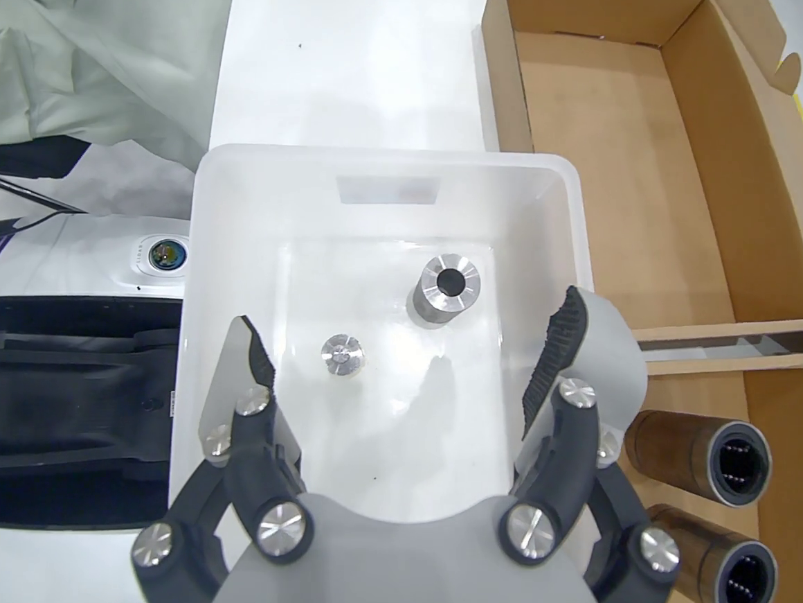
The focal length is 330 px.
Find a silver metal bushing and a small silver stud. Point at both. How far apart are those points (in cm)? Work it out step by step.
Silver metal bushing: pixel (445, 288), depth: about 21.1 cm
Small silver stud: pixel (343, 354), depth: about 19.0 cm
Difference in the image plane: about 7.1 cm
Depth difference = 21.1 - 19.0 = 2.1 cm
Total distance = sqrt(difference in the image plane^2 + depth difference^2) = sqrt(7.1^2 + 2.1^2) = 7.4 cm
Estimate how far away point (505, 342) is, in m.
0.25
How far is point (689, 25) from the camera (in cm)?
29.9
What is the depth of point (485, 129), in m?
0.29
